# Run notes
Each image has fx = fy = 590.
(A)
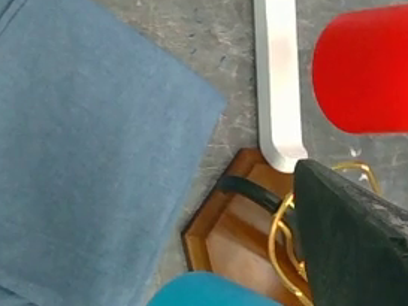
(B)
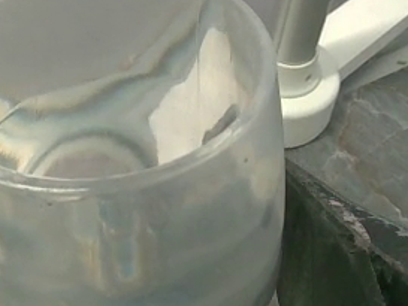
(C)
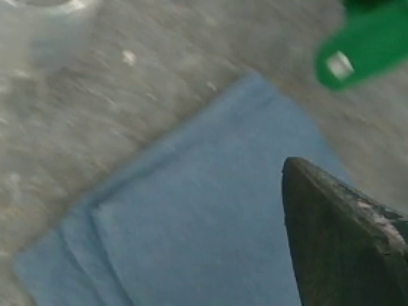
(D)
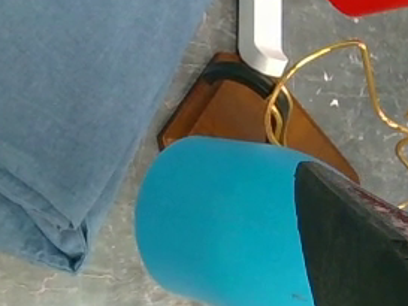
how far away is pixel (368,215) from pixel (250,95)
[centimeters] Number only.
35.0

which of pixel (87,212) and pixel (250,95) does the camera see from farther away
pixel (250,95)

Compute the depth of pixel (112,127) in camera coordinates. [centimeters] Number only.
37.2

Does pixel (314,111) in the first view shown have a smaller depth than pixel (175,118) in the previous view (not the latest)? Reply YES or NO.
NO

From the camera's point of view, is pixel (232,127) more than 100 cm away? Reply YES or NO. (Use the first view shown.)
NO

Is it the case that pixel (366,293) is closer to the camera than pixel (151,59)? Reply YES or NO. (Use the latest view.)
YES

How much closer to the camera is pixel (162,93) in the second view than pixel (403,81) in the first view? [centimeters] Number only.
19.0

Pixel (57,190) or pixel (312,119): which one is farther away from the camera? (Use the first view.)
pixel (312,119)

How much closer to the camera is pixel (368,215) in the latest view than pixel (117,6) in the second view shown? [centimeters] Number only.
2.0

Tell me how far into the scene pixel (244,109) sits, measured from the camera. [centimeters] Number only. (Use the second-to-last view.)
45.6

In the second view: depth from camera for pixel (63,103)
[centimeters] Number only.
13.9

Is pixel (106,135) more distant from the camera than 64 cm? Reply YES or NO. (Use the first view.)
NO

